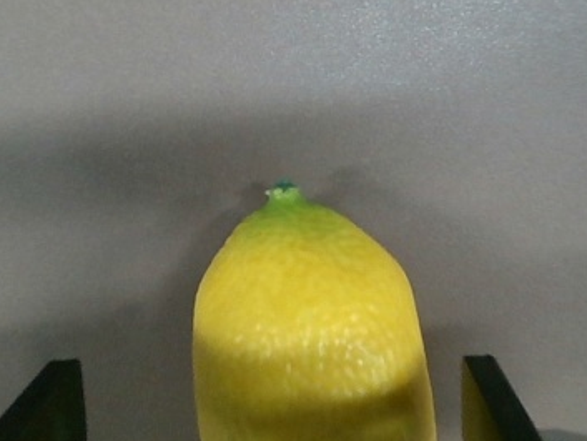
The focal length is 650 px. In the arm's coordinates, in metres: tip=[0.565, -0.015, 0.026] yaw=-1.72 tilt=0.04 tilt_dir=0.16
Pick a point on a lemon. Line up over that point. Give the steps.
Lemon: at (315, 353)
Going straight down, the gripper lands at: (274, 366)
Offset right in the image ≈ 0.011 m
Offset up in the image ≈ 0.015 m
Image right, in the arm's axes = (cos(yaw), sin(yaw)) = (cos(-1.72), sin(-1.72)) = (-0.149, -0.989)
Image up, in the arm's axes = (-sin(yaw), cos(yaw)) = (0.989, -0.149)
Move = offset right × image right + offset up × image up = 0.011 × (-0.149, -0.989) + 0.015 × (0.989, -0.149) = (0.013, -0.013) m
Target = tip + move = (0.565, -0.015) + (0.013, -0.013) = (0.578, -0.028) m
Length of the move = √(0.013² + (-0.013)²) = 0.018 m
Lined up before moving (within 0.02 m)? 0.018 < 0.02, so yes
